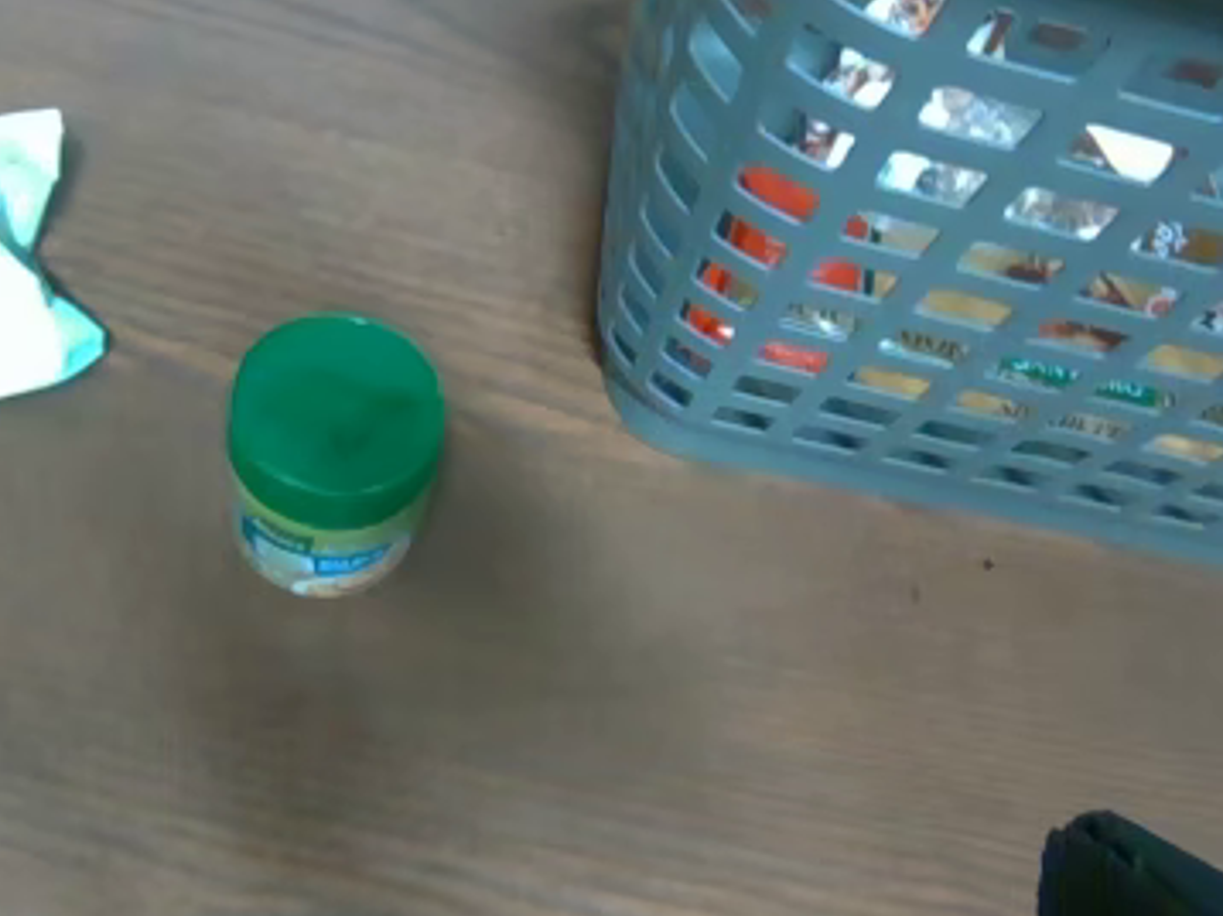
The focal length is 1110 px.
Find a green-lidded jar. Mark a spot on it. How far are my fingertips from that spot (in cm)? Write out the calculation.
Where the fingertips would meet: at (487, 870), depth: about 9.5 cm
Green-lidded jar: at (336, 418), depth: about 33.6 cm
Forward = object depth - fingertip depth = 33.6 - 9.5 = 24.1 cm
Right of the fingertips: about -4.8 cm
Down from the fingertips: about -5.1 cm
Total distance = sqrt(forward^2 + right^2 + down^2) = sqrt(24.1^2 + (-4.8)^2 + (-5.1)^2) = 25.1 cm
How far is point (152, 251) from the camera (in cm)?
45.1
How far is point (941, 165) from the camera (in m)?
0.288
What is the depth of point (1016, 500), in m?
0.441
